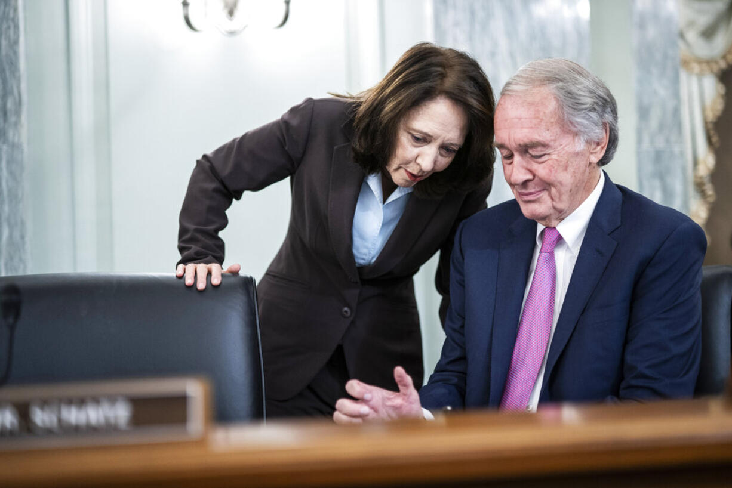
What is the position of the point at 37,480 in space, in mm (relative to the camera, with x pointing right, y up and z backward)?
(-257, -185, -587)

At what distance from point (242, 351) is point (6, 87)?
2288mm

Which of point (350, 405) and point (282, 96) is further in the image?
point (282, 96)

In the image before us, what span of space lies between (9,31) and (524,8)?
2.24 meters

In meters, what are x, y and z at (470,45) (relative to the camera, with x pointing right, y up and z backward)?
(0.46, 0.89, -3.34)

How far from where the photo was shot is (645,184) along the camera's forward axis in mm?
3438

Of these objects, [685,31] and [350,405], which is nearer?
[350,405]

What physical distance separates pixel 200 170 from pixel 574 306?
3.37ft

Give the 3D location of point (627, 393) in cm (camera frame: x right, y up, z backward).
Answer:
(50, -29, -144)

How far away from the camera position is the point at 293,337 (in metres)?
2.02

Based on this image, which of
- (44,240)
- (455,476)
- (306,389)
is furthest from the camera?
(44,240)

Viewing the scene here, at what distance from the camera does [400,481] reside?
620 mm

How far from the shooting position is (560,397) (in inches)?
59.4

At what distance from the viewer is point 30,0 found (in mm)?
3379

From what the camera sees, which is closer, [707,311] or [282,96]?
[707,311]

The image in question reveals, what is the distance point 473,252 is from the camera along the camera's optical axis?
173cm

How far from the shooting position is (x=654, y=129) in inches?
136

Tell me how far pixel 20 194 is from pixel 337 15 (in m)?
1.69

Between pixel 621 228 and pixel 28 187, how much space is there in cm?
278

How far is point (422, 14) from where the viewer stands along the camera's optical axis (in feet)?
11.3

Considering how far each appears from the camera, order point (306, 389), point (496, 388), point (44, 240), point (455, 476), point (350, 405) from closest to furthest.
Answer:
1. point (455, 476)
2. point (350, 405)
3. point (496, 388)
4. point (306, 389)
5. point (44, 240)

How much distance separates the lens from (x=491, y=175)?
200cm

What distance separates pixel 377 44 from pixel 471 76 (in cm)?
185
